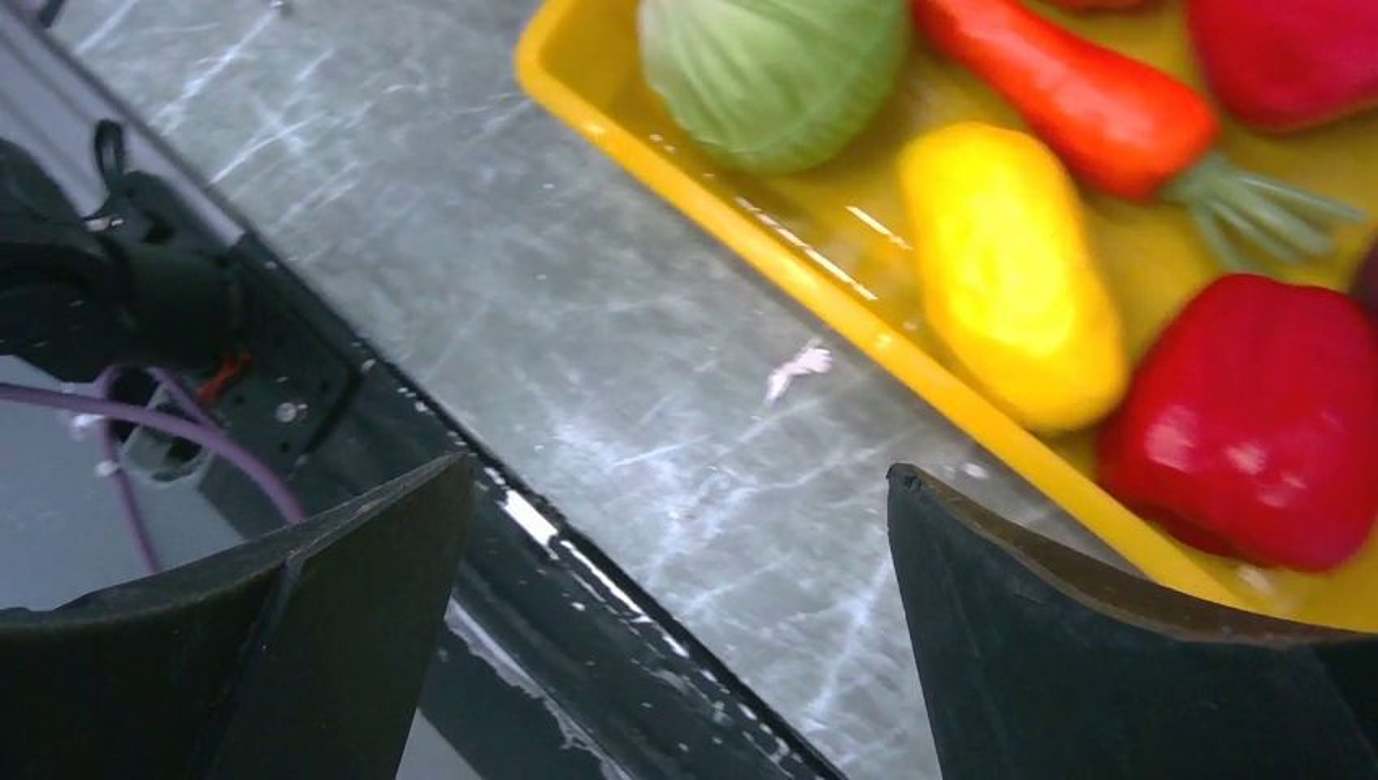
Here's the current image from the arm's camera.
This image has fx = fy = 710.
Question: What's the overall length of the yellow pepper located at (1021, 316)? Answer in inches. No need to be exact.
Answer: 4 inches.

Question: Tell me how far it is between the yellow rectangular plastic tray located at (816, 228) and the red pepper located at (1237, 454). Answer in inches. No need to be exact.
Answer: 7 inches.

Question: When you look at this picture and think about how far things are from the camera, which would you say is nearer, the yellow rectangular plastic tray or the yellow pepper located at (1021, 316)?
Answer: The yellow pepper.

